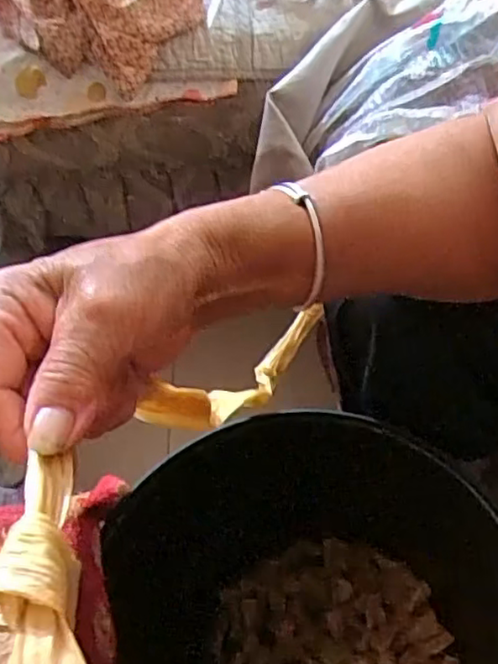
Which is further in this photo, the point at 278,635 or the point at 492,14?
the point at 278,635

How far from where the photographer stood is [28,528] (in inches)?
7.42

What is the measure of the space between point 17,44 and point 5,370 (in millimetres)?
560

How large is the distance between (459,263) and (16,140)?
556 mm

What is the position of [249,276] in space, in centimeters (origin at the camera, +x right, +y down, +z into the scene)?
(0.1, -2.5, 28.7)

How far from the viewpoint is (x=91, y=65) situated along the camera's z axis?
2.142 ft

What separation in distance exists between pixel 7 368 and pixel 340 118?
1.436ft

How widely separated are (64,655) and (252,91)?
0.588 m

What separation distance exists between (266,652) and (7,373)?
559 mm

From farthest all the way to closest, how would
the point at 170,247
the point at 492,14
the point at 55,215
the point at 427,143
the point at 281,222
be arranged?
the point at 55,215
the point at 492,14
the point at 427,143
the point at 281,222
the point at 170,247

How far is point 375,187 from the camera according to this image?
11.97 inches

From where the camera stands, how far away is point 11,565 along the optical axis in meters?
0.179

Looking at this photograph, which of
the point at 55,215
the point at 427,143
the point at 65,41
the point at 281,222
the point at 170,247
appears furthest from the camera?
the point at 55,215

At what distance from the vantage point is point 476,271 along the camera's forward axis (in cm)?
32.7

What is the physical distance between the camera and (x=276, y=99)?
577 mm

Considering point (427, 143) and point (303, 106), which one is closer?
point (427, 143)

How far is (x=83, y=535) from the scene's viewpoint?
378mm

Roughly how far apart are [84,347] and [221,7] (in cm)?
54.5

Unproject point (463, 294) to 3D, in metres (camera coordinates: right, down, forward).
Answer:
(0.120, -0.021, 0.344)

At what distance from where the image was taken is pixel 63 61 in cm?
65.0

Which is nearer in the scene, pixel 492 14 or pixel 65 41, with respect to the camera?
pixel 492 14

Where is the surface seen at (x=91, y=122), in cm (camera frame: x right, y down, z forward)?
(-16.7, -22.4, 67.9)

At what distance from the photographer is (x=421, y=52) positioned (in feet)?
1.658
